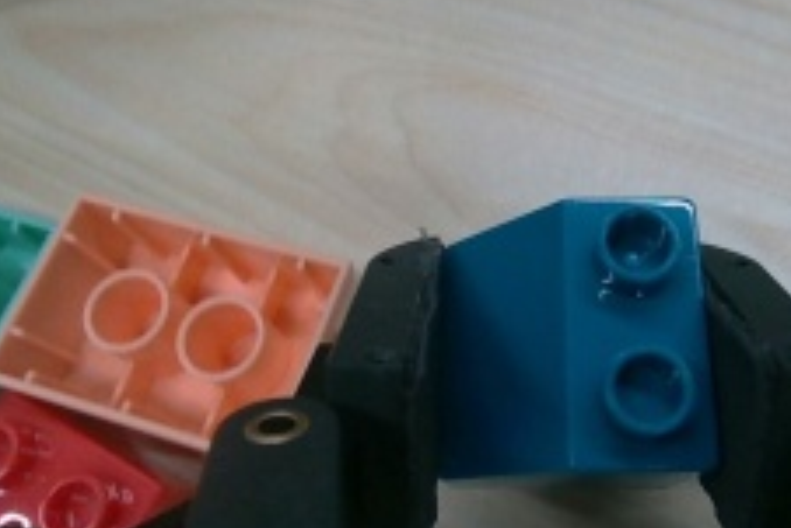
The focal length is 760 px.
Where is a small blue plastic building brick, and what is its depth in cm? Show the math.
Pixel: (572, 400)
Edge pixels: (571, 200), (578, 473)
Size in the image = √((578 − 571)² + (473 − 200)²) = 273 px
Actual size ≈ 2.9 cm
Distance = focal length × actual size / size in the image = 760 × 2.9 / 273 = 8.1 cm
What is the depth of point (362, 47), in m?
0.161
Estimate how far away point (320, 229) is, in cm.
14.4
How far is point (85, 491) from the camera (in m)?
0.106
